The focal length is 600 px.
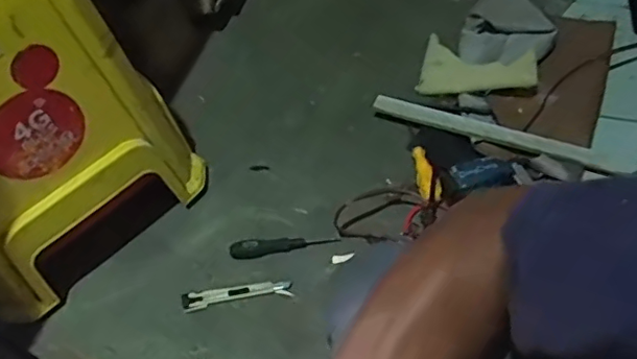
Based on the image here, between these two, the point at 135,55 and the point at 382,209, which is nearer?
the point at 382,209

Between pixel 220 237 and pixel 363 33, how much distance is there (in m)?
0.475

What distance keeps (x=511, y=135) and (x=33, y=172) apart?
0.695 meters

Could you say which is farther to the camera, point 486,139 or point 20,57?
point 486,139

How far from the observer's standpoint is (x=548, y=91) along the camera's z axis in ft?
3.347

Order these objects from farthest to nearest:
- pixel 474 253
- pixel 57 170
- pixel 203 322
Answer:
pixel 203 322 > pixel 57 170 > pixel 474 253

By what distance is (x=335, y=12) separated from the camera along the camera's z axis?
113.3 cm

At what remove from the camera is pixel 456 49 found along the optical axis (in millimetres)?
1107

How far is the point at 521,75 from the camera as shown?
1.031 meters

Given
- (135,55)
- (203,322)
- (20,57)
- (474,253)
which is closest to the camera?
(474,253)

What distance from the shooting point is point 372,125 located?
102.8cm

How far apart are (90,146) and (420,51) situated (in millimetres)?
617

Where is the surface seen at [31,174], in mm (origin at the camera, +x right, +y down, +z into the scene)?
(-345, -6, 719)

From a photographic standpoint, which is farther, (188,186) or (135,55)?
(135,55)

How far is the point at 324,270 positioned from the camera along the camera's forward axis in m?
0.871

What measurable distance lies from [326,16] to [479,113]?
34.1 cm

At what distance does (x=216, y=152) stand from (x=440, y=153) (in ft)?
1.288

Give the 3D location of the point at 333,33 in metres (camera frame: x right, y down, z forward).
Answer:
(0.028, -0.273, 1.120)

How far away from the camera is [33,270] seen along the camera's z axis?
0.794 metres

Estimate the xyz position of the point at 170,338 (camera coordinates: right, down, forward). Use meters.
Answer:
(-0.203, 0.219, 0.821)

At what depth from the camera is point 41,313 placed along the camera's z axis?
2.754 feet

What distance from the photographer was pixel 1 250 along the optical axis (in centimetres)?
75.3

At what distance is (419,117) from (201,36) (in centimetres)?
45.7
